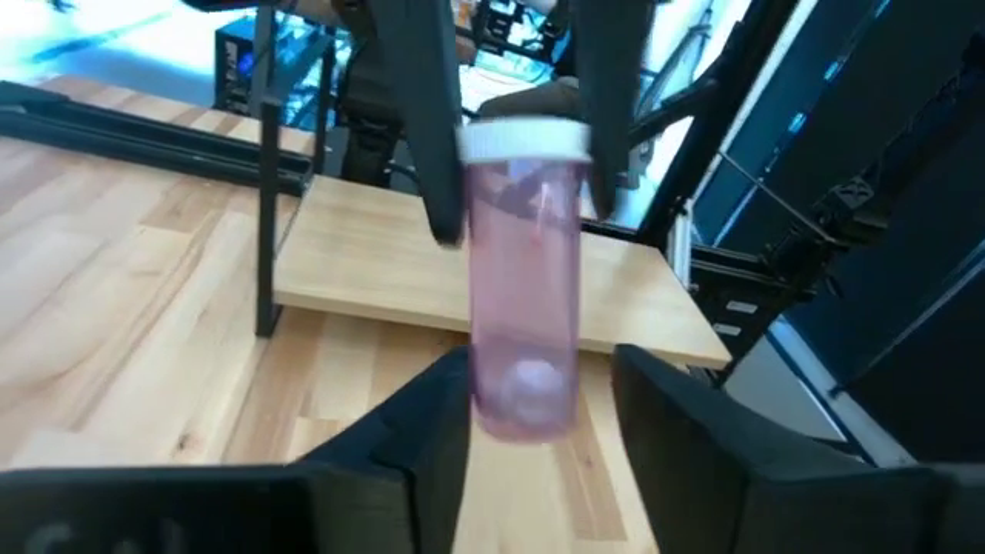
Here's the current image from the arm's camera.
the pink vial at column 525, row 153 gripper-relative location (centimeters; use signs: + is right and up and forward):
[-0.5, 4.6, -0.2]
